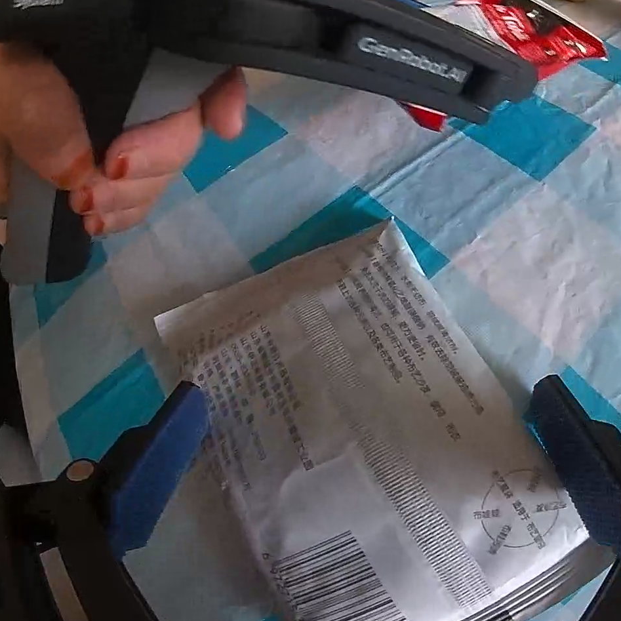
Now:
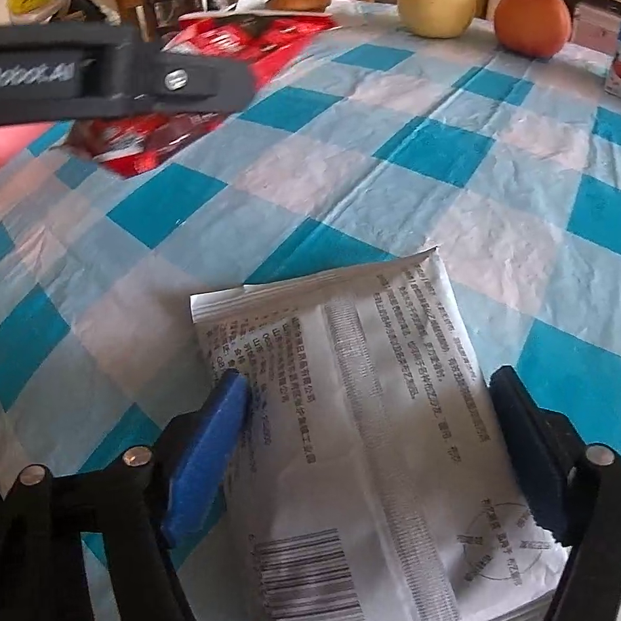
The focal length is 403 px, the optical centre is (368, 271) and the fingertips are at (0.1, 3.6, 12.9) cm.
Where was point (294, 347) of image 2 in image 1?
[269, 356]
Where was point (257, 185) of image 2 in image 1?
[317, 138]
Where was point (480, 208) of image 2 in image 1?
[553, 211]
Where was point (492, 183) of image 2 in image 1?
[576, 182]
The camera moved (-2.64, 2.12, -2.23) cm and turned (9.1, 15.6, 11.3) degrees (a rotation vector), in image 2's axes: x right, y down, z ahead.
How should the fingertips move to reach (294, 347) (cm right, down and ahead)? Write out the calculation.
In image 1: (269, 356)
Lens distortion: small
Corrected for the turn = (269, 356) rotated by (-9.1, -15.6, -11.3) degrees = (162, 473)
Shift in x = 162 − 294 = -132 px
Pixels from centre = 162 − 368 = -206 px
Depth = (focal length × move right − pixels from centre × move ahead) ÷ shift = (403 × (-2.64) − (-206) × (-2.23)) ÷ (-132) = (-1063.92 − 459.38) ÷ (-132) = -1523.3 ÷ (-132) = 11.5 cm
Right of the camera = (x − centre x) × depth ÷ focal length = (294 − 368) × 11.5 ÷ 403 = -2.1 cm
Down from the camera = (y − centre y) × depth ÷ focal length = (347 − 271) × 11.5 ÷ 403 = 2.2 cm
From the fingertips = (right, down, depth) − fingertips = (-2.1, 2.2, 11.5) − (0.1, 3.6, 12.9) = (-2.2, -1.4, -1.4) cm
Between the fingers? maybe
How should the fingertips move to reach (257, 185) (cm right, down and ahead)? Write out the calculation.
In image 1: (317, 138)
Lens distortion: small
Corrected for the turn = (317, 138) rotated by (-9.1, -15.6, -11.3) degrees = (183, 222)
Shift in x = 183 − 257 = -74 px
Pixels from centre = 183 − 368 = -185 px
Depth = (focal length × move right − pixels from centre × move ahead) ÷ shift = (403 × (-2.64) − (-185) × (-2.23)) ÷ (-74) = (-1063.92 − 412.55) ÷ (-74) = -1476.47 ÷ (-74) = 20.0 cm
Right of the camera ≈ -5.8 cm
Down from the camera ≈ -4.4 cm
From the fingertips = (right, down, depth) − fingertips = (-5.8, -4.4, 20.0) − (0.1, 3.6, 12.9) = (-5.9, -8.0, 7.1) cm
Between the fingers? no
